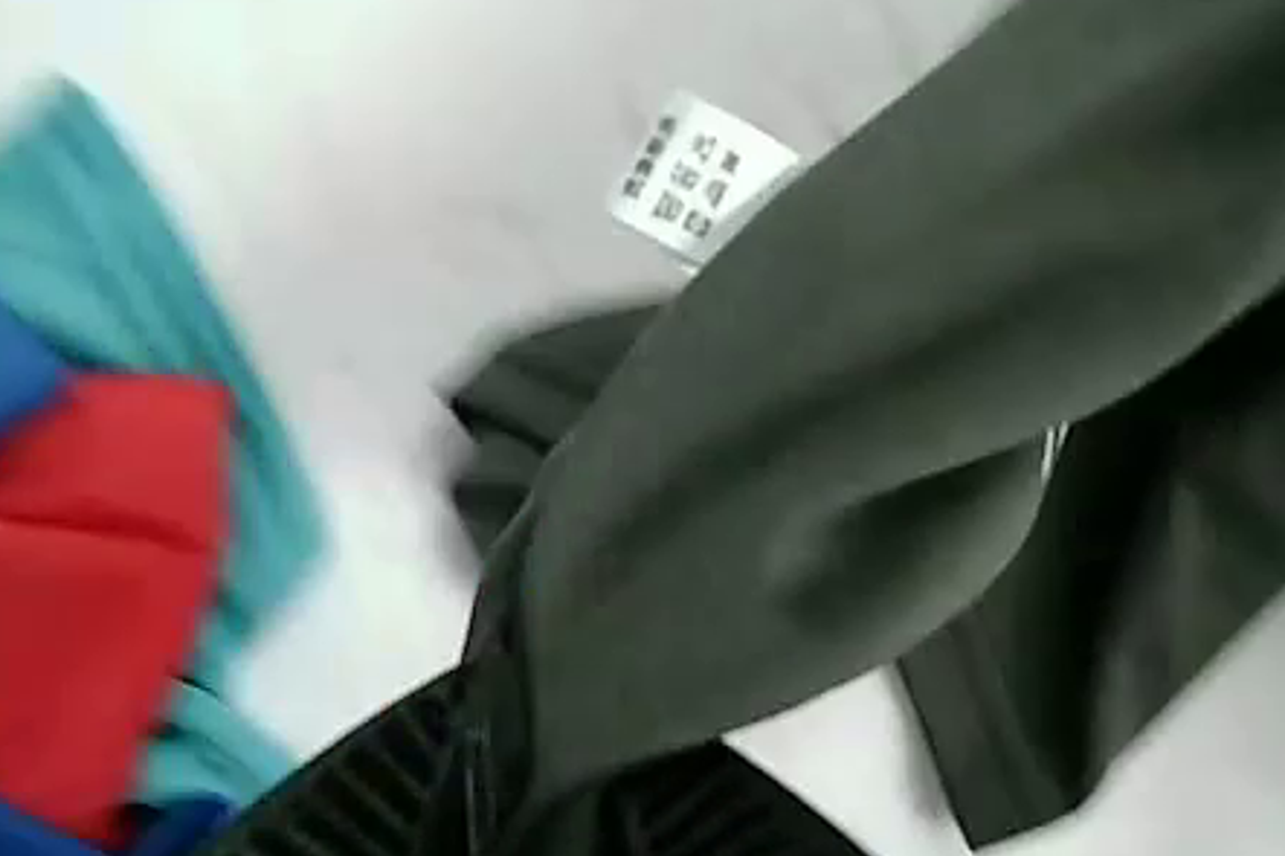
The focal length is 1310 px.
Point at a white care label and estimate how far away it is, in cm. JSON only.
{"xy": [700, 172], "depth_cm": 25.6}
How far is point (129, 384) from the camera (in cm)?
25.8
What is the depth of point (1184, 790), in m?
0.251
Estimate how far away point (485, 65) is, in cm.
26.2
